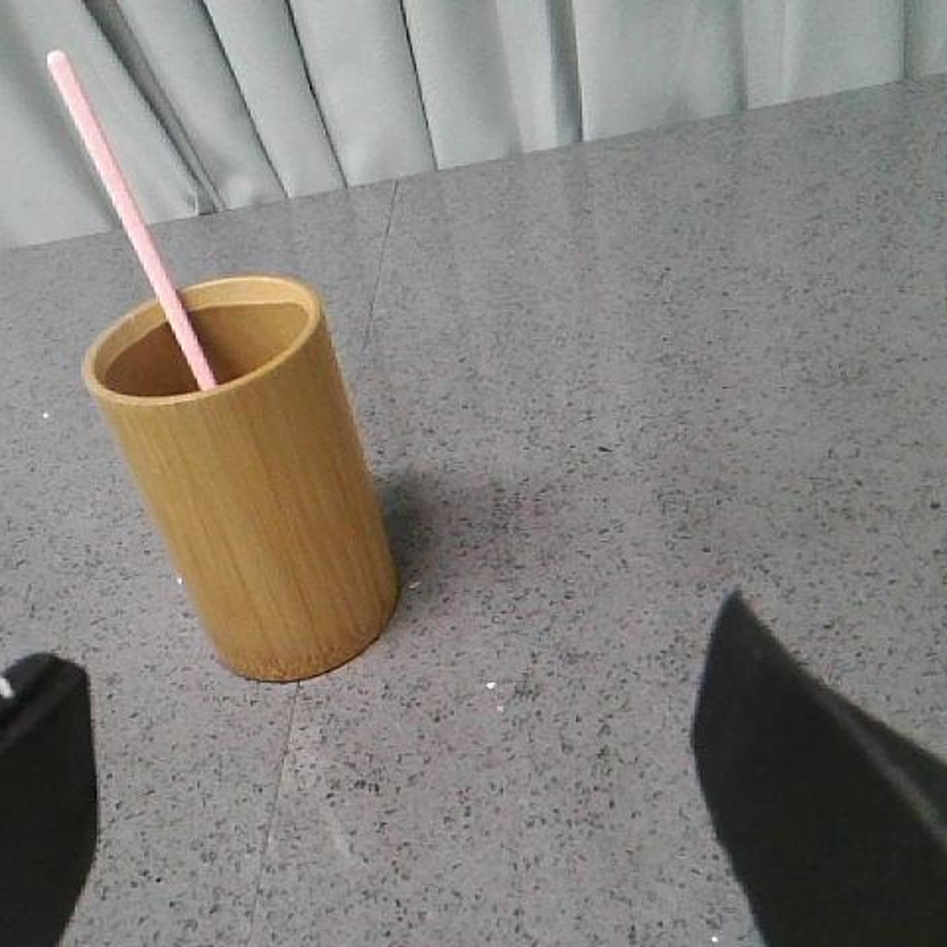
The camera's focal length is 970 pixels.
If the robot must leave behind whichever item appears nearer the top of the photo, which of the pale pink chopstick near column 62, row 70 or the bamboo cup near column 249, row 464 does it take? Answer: The bamboo cup
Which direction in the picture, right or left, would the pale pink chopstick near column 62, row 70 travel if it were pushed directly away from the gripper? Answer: Left
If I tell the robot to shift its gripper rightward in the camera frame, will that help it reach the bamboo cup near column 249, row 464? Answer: No
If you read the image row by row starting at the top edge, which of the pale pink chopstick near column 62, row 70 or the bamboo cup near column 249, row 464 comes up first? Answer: The pale pink chopstick
